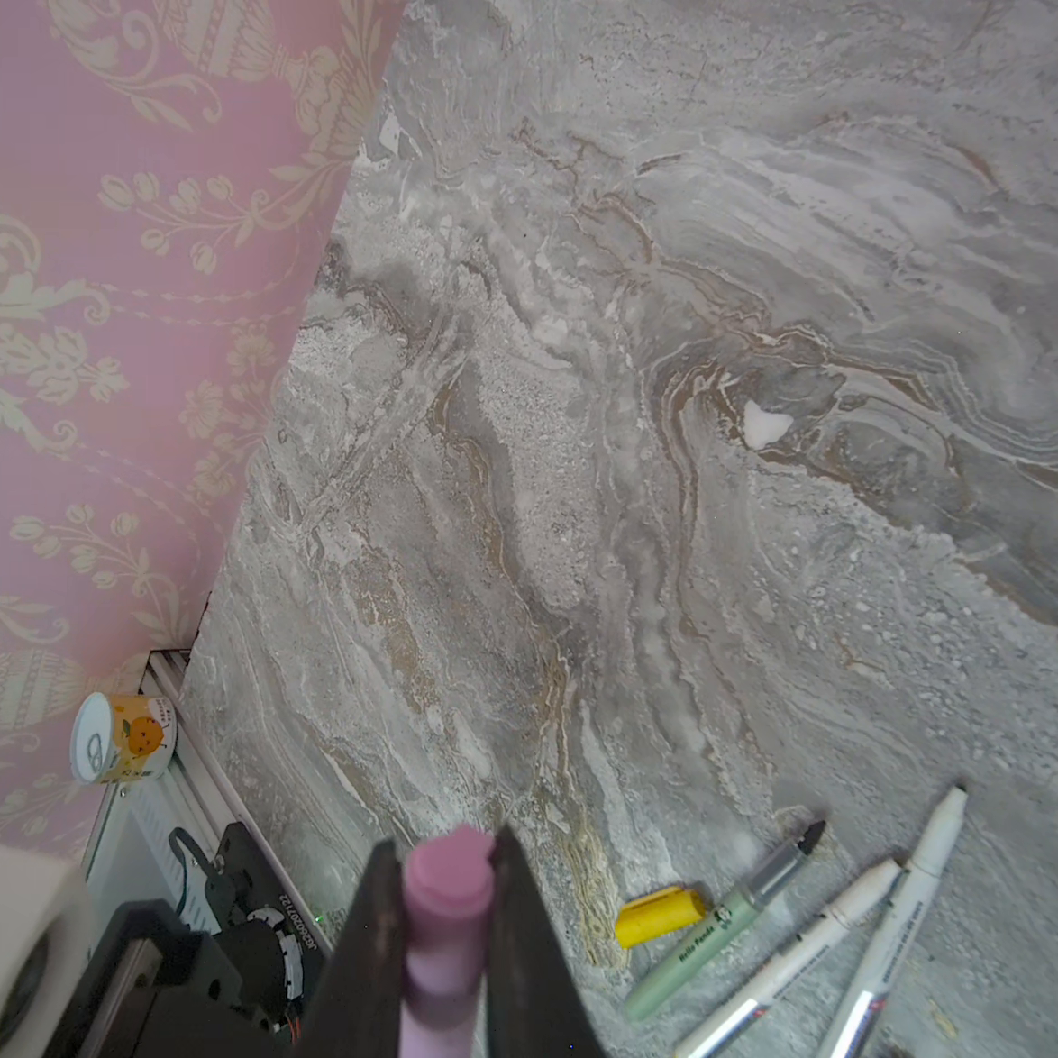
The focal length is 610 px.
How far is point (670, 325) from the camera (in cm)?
30.4
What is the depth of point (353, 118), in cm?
54.9
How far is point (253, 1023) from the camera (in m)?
0.153
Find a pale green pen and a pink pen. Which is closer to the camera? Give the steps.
Pale green pen: at (732, 917), depth ≈ 24.6 cm
Pink pen: at (449, 872), depth ≈ 8.4 cm
Comparison: 8.4 < 24.6
Closer to the camera: pink pen
